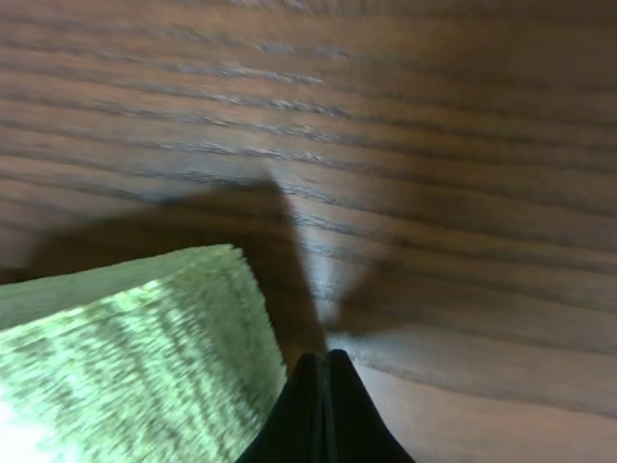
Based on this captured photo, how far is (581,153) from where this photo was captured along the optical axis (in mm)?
81

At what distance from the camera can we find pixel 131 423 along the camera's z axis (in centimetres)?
8.1

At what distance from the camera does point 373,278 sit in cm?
9.8

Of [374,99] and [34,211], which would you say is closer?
[374,99]

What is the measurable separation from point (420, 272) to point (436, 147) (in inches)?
1.12

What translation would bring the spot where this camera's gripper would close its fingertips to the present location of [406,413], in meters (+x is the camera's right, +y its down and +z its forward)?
(0.024, 0.013, 0.014)

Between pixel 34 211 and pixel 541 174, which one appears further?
pixel 34 211

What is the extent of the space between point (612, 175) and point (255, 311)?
0.266 ft

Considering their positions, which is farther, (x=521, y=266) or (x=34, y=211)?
(x=34, y=211)

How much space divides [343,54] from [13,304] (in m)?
0.091

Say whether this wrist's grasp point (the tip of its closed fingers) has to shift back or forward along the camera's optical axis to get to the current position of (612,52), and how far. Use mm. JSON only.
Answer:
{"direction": "back", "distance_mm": 20}

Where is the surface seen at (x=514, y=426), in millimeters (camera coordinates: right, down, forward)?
(52, 49, 104)

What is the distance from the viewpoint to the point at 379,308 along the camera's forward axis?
10.1cm

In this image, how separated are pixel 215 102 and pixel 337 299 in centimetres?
5.4

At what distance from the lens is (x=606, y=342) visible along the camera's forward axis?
0.303 ft

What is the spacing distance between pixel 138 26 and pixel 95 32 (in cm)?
1.1

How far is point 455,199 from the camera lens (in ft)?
0.292

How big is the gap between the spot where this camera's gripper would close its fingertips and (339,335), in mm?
15

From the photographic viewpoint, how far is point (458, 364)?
10.1cm

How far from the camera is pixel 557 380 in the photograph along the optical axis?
3.84 inches

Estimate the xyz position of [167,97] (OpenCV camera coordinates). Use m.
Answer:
(-0.032, -0.030, 0.094)

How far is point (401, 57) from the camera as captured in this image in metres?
0.082

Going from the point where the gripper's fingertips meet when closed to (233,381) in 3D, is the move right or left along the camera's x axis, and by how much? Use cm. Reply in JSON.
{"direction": "left", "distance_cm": 1.8}

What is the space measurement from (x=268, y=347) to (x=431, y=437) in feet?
0.168

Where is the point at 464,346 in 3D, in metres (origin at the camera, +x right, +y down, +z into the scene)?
(0.038, 0.028, 0.100)
